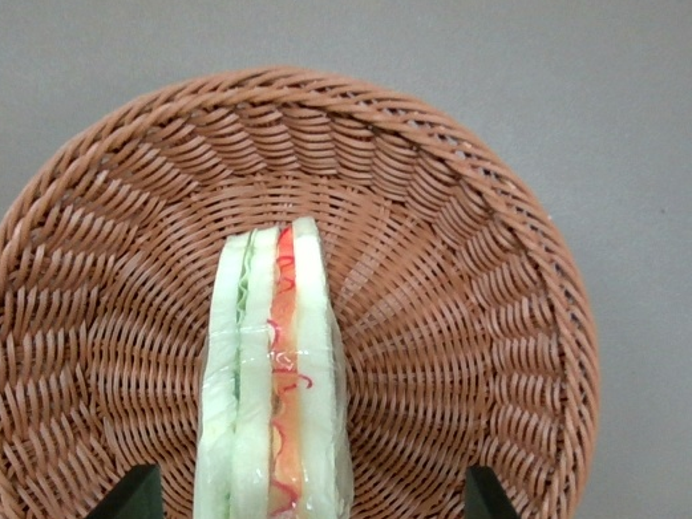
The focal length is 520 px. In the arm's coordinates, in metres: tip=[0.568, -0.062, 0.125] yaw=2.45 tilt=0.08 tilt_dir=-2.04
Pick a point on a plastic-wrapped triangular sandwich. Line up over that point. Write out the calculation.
Plastic-wrapped triangular sandwich: pixel (272, 422)
Where the gripper would land: (320, 457)
Gap right in the picture ~ -0.017 m
Gap up in the picture ~ 0.011 m
Picture right, in the arm's axes = (cos(yaw), sin(yaw)) = (cos(2.45), sin(2.45)) = (-0.770, 0.638)
Picture up, in the arm's axes = (-sin(yaw), cos(yaw)) = (-0.638, -0.770)
Move = gap right * picture right + gap up * picture up = -0.017 * (-0.770, 0.638) + 0.011 * (-0.638, -0.770) = (0.006, -0.019) m
Goal = tip + move = (0.568, -0.062) + (0.006, -0.019) = (0.574, -0.081) m
Length of the move = sqrt(0.006**2 + (-0.019)**2) = 0.01992 m
Lined up before the move (within 0.02 m)? 0.01992 < 0.02, so yes
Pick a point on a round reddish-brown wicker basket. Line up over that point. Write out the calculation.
Round reddish-brown wicker basket: pixel (458, 222)
Where the gripper would land: (320, 457)
Gap right in the picture ~ 0.061 m
Gap up in the picture ~ 0.086 m
Picture right, in the arm's axes = (cos(yaw), sin(yaw)) = (cos(2.45), sin(2.45)) = (-0.770, 0.638)
Picture up, in the arm's axes = (-sin(yaw), cos(yaw)) = (-0.638, -0.770)
Move = gap right * picture right + gap up * picture up = 0.061 * (-0.770, 0.638) + 0.086 * (-0.638, -0.770) = (-0.102, -0.027) m
Goal = tip + move = (0.568, -0.062) + (-0.102, -0.027) = (0.466, -0.089) m
Length of the move = sqrt((-0.102)**2 + (-0.027)**2) = 0.106 m
Lined up before the move (within 0.02 m)? 0.106 >= 0.02, so no
